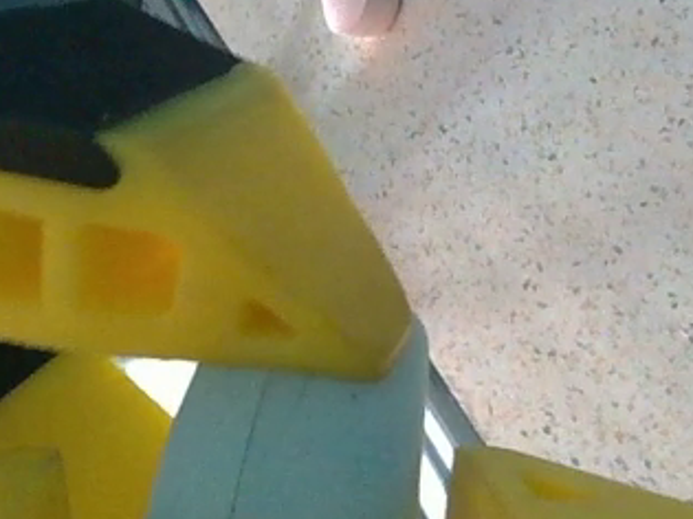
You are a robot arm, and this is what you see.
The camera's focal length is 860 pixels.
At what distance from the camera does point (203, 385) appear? Around 0.089 meters.
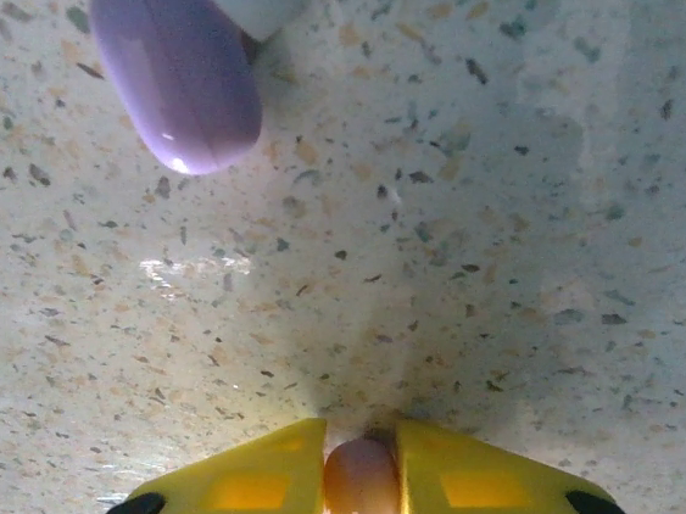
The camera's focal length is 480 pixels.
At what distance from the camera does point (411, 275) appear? Around 0.071 meters.
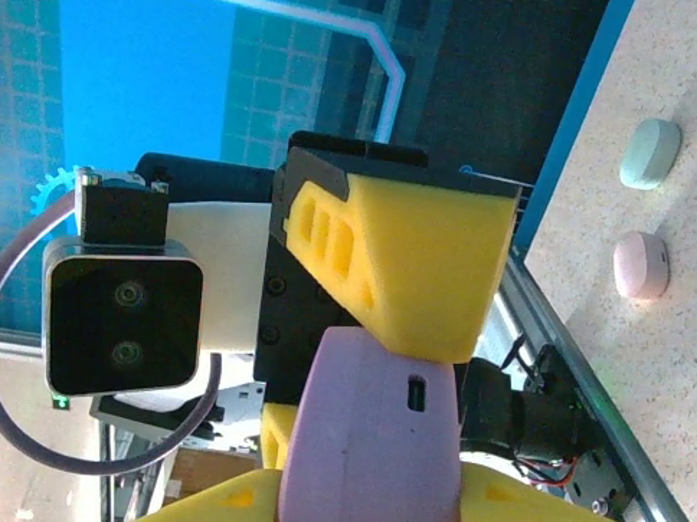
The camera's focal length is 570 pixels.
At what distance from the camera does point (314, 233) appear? Around 0.126 meters.
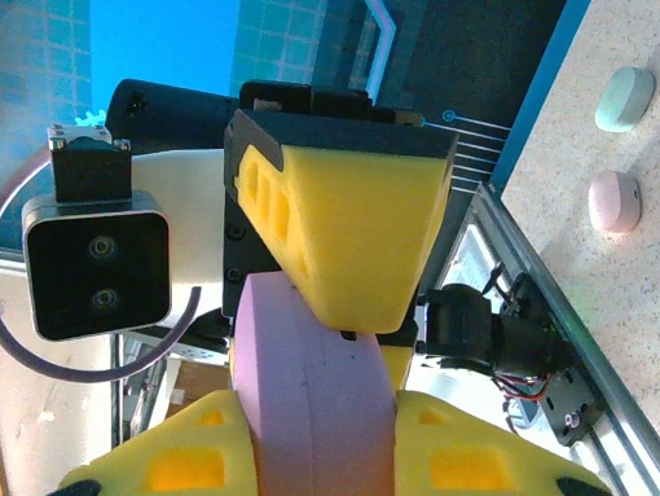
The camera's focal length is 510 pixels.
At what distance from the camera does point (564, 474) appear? Around 0.064 meters.
